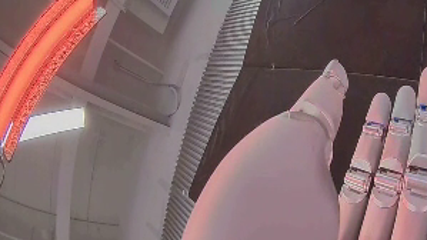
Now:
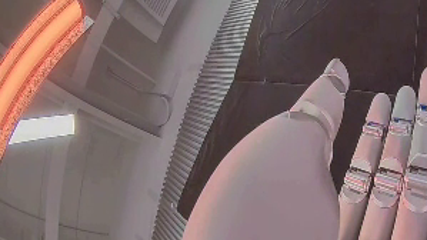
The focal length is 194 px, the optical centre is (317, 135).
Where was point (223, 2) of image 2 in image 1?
out of view
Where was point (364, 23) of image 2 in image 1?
[372, 8]
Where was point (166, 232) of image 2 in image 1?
[177, 218]
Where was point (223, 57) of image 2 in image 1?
[231, 45]
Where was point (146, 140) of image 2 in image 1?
[156, 130]
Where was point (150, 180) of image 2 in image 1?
[161, 169]
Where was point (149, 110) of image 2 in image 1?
[157, 101]
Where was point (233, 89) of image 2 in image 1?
[242, 76]
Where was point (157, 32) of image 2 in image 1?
[164, 23]
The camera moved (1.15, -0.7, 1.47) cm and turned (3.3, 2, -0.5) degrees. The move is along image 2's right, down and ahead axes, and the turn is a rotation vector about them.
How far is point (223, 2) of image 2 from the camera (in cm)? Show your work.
Same point in image 1: out of view, so can't triangulate
Depth ≈ 148.7 cm
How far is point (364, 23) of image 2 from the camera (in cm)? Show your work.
Same point in image 1: (372, 8)
Lens distortion: too large to triangulate
Depth ≈ 81.7 cm
